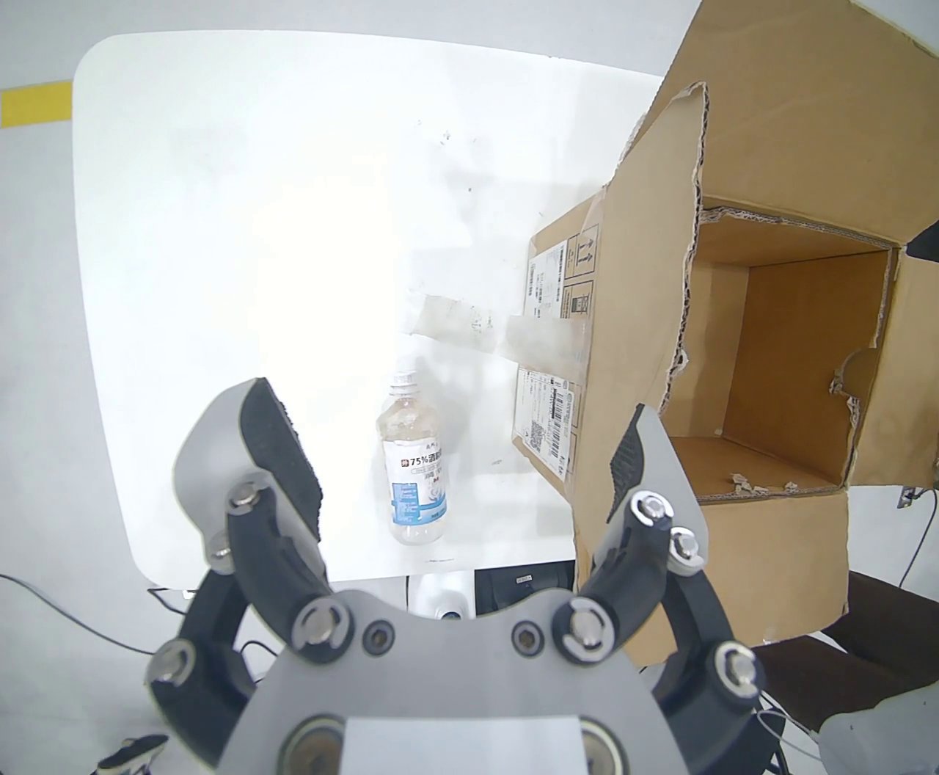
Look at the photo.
Is the white label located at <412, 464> more than 10 cm wide?
Answer: nope
Is the bottle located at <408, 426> too wide relative to a 3 cm gripper opening?
Answer: yep
what move in the camera's directions, left/right, up/down and forward/back, gets the box located at <751, 294> to where the white label located at <412, 464> is?
Answer: 42.1 cm to the left / 19.6 cm down / 7.9 cm back
In the wrist camera image, does the box located at <751, 294> need to be moved right or left to be at the bottle?
Answer: left
In the image, to move the box located at <751, 294> to the bottle, is the direction down or up?
Answer: down
